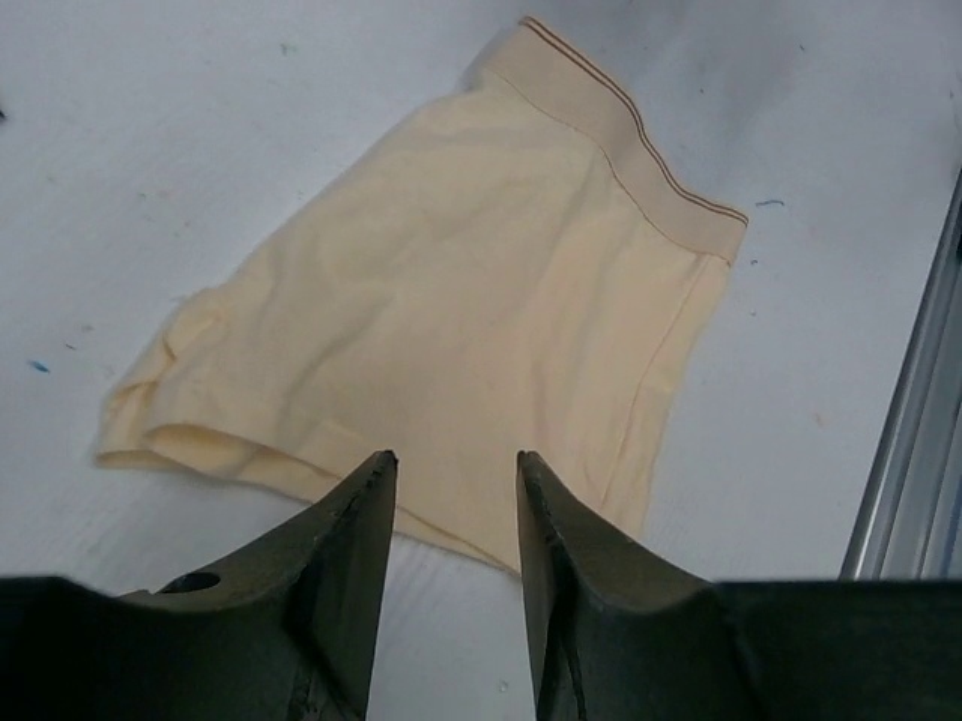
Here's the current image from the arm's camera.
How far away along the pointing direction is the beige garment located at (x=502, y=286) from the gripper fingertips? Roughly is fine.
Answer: The beige garment located at (x=502, y=286) is 12 centimetres ahead.
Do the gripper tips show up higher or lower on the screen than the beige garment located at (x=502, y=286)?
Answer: In the shot, the gripper tips appear lower than the beige garment located at (x=502, y=286).
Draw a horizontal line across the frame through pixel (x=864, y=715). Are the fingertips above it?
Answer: Yes.
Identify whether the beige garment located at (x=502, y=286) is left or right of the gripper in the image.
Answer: Right, as far as I can tell.
